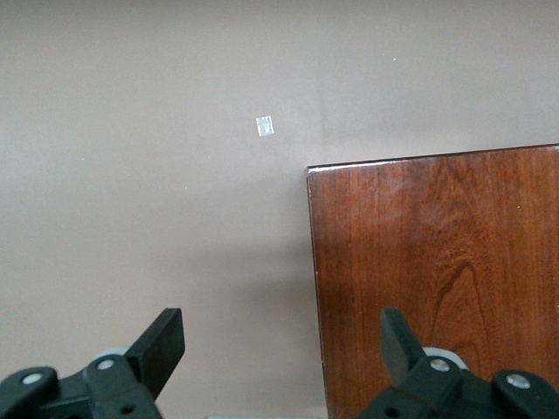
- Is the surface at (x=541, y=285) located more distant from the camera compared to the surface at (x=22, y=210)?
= Nope
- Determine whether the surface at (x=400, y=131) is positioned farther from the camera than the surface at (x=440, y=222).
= Yep
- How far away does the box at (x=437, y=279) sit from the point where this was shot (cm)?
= 35.4
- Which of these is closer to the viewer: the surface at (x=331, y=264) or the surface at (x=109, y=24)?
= surface at (x=331, y=264)
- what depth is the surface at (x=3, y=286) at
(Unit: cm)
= 60.6
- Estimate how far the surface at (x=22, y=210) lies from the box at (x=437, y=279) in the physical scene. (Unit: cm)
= 66.5
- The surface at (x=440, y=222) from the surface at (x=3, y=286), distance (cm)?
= 72.6
